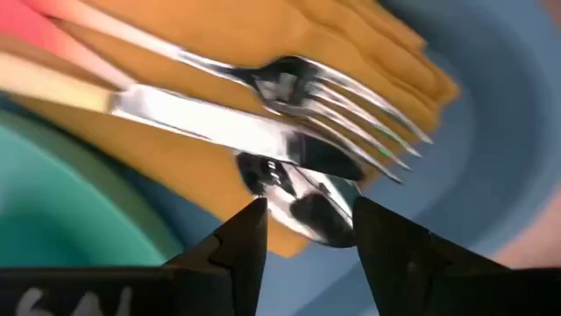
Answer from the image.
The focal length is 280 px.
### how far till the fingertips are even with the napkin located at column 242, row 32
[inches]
around 0.5 in

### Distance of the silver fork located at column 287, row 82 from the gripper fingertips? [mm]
around 48 mm

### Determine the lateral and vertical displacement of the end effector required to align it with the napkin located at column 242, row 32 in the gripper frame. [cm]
left by 2.4 cm; up by 6.3 cm

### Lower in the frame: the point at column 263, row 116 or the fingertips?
the fingertips

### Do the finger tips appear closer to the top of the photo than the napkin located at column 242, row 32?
no

